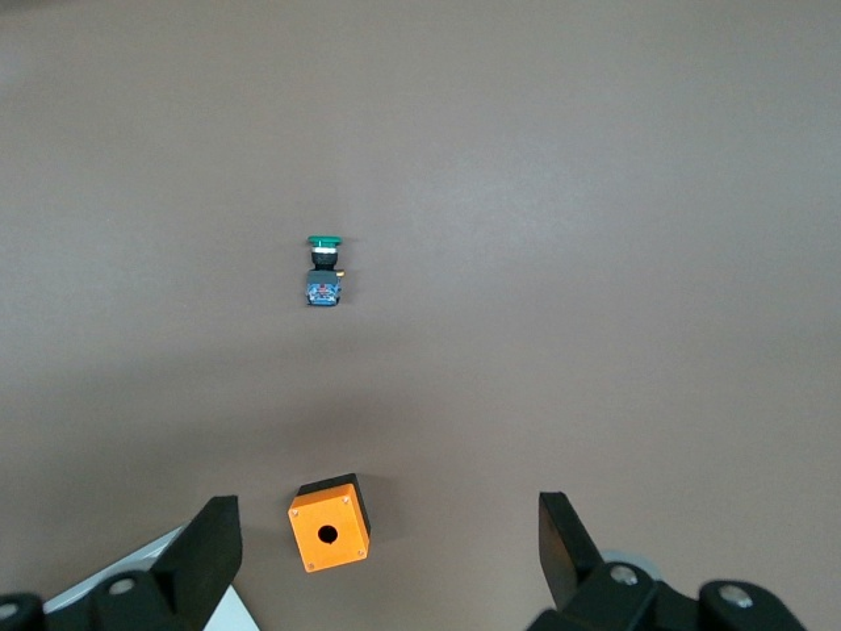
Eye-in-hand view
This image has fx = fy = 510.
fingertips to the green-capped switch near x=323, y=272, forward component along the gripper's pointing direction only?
Around 0.418 m to go.

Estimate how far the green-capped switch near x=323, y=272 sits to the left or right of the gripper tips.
Estimate: 0.097 m left.

